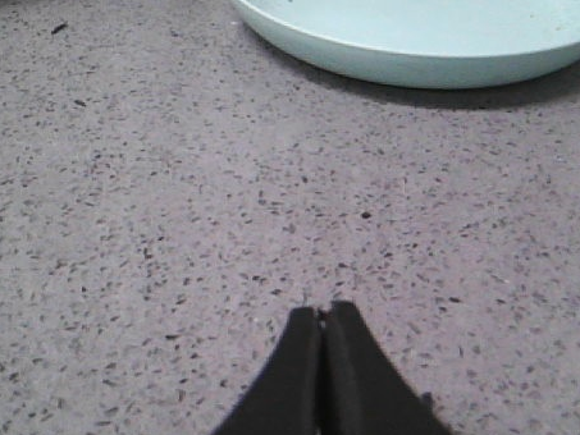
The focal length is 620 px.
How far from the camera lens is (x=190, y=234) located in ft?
0.65

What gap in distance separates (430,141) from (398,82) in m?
0.03

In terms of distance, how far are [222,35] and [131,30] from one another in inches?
1.75

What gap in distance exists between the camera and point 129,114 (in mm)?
251

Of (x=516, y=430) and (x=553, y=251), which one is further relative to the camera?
(x=553, y=251)

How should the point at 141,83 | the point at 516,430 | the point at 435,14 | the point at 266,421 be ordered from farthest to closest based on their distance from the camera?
the point at 435,14
the point at 141,83
the point at 516,430
the point at 266,421

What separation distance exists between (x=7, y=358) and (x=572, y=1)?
12.04 inches

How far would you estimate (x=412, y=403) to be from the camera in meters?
0.08

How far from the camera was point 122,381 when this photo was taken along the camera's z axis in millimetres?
158

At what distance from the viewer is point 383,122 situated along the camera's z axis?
248 mm

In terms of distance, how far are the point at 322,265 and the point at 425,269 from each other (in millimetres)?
31

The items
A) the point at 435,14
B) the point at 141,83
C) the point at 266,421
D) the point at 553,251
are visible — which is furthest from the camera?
the point at 435,14

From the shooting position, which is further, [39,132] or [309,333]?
[39,132]

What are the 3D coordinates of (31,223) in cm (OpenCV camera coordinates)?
(-8.0, 0.2, 20.2)

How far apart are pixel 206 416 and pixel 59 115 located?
149 millimetres

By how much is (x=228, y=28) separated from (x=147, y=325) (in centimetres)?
18.7

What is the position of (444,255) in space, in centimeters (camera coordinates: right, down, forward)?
(4.8, 1.2, 19.1)

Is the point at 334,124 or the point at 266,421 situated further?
the point at 334,124

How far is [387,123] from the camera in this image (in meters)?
0.25

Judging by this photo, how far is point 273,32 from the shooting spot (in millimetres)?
265

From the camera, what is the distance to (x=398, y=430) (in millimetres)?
75

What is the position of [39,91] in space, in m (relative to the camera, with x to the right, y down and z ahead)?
(-0.103, -0.052, 0.264)

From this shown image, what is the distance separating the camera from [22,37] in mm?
302
